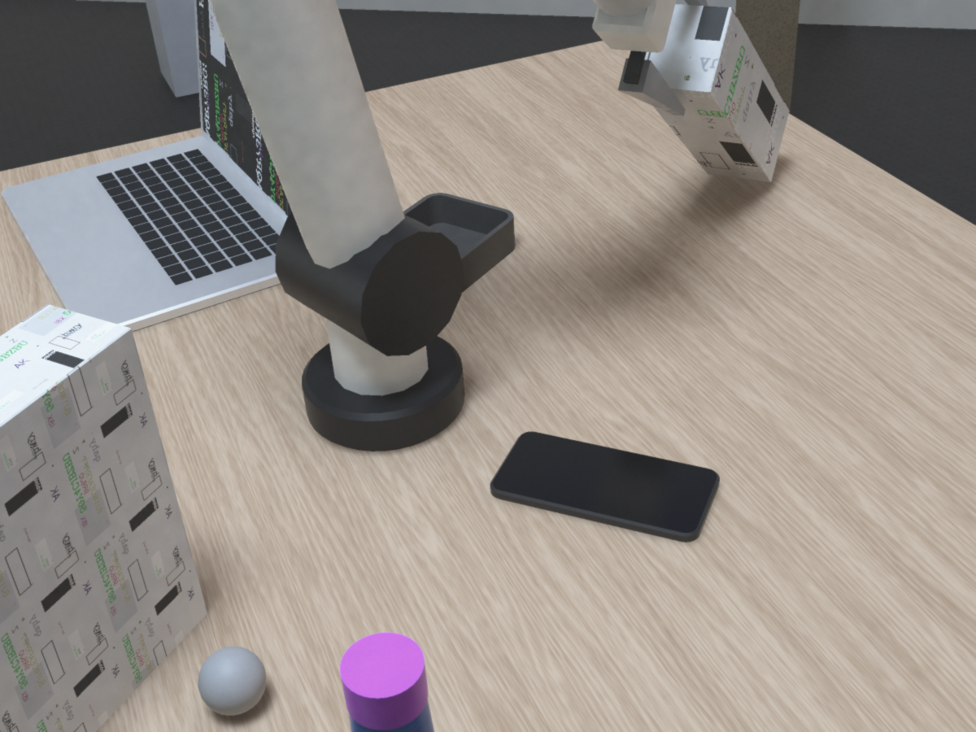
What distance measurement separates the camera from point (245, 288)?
1.08 m

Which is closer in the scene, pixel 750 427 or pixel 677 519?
pixel 677 519

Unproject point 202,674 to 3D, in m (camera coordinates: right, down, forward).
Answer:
(-0.161, 0.175, 0.694)

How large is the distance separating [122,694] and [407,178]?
68.1cm

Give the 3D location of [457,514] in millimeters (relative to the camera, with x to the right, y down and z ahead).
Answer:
(-21, 102, 839)

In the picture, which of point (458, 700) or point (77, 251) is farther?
point (77, 251)

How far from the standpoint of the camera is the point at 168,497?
71.3 centimetres

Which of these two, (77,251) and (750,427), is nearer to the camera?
(750,427)

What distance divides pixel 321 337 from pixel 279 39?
35.6cm

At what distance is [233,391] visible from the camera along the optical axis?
97.2 centimetres

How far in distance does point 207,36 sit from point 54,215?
24.1cm

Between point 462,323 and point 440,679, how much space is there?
0.38 metres

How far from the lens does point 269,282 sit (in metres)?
1.09

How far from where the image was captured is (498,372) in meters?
0.97

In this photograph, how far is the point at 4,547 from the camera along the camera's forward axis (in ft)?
1.99

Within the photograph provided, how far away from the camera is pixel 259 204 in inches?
47.55

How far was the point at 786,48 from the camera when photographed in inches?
113.96
